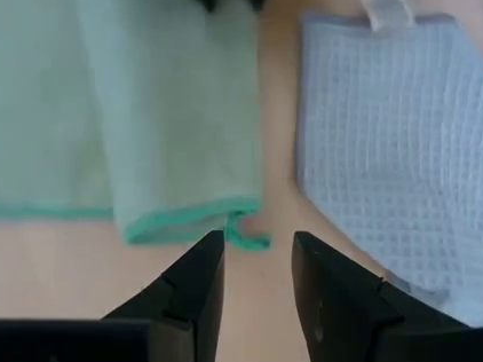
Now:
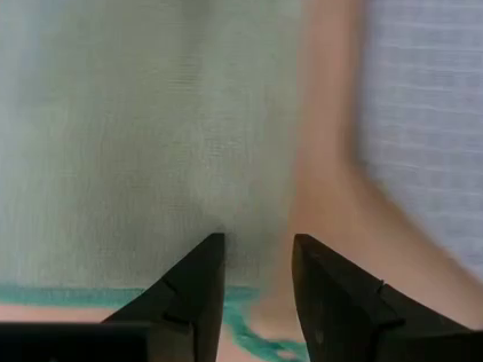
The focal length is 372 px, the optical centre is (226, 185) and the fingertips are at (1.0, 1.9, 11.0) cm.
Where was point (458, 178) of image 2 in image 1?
[356, 197]
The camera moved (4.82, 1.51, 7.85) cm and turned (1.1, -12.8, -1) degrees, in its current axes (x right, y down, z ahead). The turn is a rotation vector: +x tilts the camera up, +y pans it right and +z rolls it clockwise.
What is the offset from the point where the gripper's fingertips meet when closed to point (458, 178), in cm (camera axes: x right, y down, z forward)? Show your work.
Match in image 1: (356, 197)
Lens distortion: small
Without the rotation = (356, 197) rotated by (-1.1, 12.8, 1) degrees = (459, 209)
Disparity in y = 209 − 178 = 31 px
Pixels from centre = 209 − 185 = 24 px
Depth = (focal length × move down − pixels from centre × move ahead) ÷ disparity = (372 × 1.51 − 24 × 7.85) ÷ 31 = (561.72 − 188.4) ÷ 31 = 373.32 ÷ 31 = 12.0 cm
Right of the camera = (x − centre x) × depth ÷ focal length = (458 − 226) × 12.0 ÷ 372 = 7.5 cm
Down from the camera = (y − centre y) × depth ÷ focal length = (178 − 185) × 12.0 ÷ 372 = -0.2 cm
From the fingertips = (right, down, depth) − fingertips = (7.5, -0.2, 12.0) − (1.0, 1.9, 11.0) = (6.5, -2.1, 1.0) cm
Would closing now pinch that exact spot? no
